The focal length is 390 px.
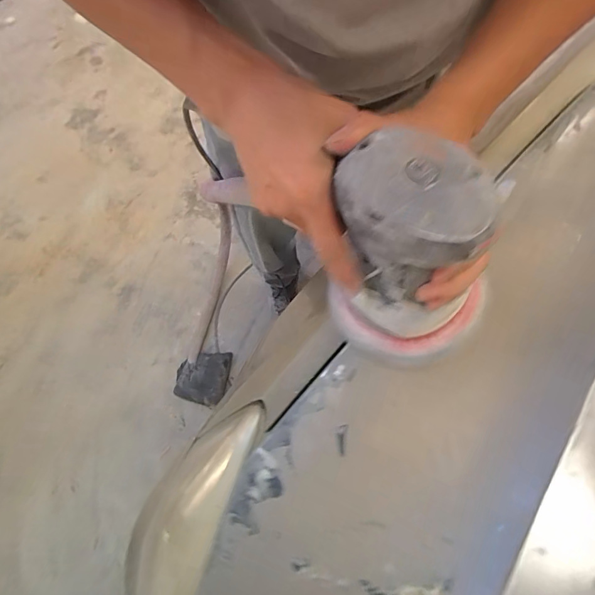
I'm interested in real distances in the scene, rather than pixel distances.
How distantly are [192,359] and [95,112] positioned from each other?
3.329 ft

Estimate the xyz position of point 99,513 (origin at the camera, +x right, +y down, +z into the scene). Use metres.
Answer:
(-0.563, 0.615, 1.121)

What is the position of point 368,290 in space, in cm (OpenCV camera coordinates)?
(5.8, -0.5, 32.3)

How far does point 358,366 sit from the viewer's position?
36.2 centimetres

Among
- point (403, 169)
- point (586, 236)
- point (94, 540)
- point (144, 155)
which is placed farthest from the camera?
point (144, 155)

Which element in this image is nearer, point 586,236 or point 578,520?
point 578,520

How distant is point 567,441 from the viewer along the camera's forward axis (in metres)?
0.30

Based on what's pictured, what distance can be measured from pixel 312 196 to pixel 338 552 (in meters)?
0.29

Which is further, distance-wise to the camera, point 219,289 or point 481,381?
point 219,289

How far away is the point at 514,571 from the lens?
287mm

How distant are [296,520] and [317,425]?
0.08m

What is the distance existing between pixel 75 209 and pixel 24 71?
23.50 inches

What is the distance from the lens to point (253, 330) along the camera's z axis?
1291 mm

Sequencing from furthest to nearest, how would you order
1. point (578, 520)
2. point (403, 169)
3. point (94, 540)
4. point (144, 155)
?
point (144, 155) > point (94, 540) > point (578, 520) > point (403, 169)

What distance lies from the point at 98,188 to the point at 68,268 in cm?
30.3

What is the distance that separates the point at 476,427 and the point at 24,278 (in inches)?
58.99

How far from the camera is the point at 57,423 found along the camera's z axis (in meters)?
1.22

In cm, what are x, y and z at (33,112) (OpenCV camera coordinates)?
(-98.3, -68.8, 146.8)

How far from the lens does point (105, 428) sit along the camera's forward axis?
121.5cm

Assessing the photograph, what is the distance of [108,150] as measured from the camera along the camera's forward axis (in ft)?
4.70

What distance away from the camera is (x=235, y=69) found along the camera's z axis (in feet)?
0.84

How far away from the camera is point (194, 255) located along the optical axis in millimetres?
1343

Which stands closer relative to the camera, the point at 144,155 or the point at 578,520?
the point at 578,520
